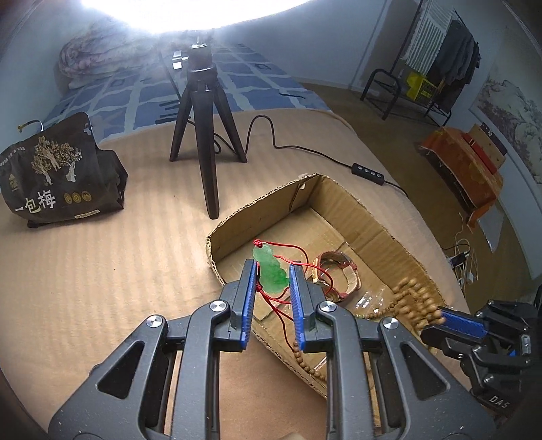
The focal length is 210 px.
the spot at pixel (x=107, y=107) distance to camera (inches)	15.1
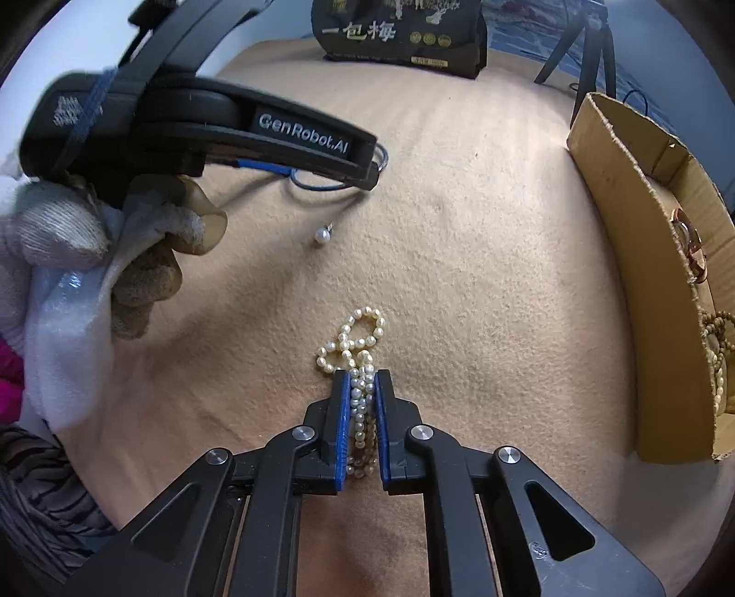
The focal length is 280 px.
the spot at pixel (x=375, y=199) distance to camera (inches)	6.5
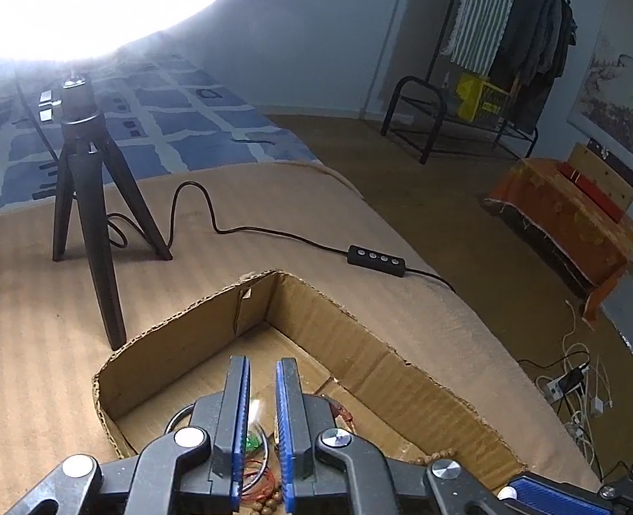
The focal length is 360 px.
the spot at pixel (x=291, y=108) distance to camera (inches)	68.8
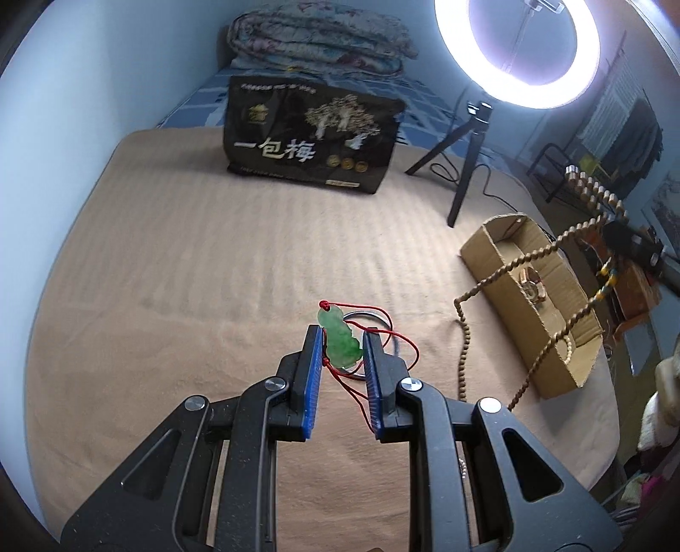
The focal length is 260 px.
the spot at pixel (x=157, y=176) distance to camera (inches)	12.1
